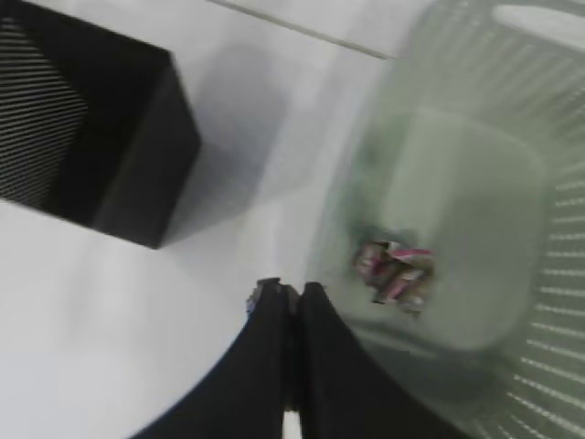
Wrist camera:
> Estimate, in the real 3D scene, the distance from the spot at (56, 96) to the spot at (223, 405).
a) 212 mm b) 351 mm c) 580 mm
a) 212 mm
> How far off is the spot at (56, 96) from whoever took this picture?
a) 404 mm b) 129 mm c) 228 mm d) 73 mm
c) 228 mm
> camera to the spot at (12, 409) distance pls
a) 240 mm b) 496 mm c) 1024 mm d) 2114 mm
a) 240 mm
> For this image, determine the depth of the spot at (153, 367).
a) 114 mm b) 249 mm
b) 249 mm
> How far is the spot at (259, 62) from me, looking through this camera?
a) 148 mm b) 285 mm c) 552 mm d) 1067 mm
b) 285 mm
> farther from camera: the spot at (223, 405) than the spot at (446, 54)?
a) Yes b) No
b) No
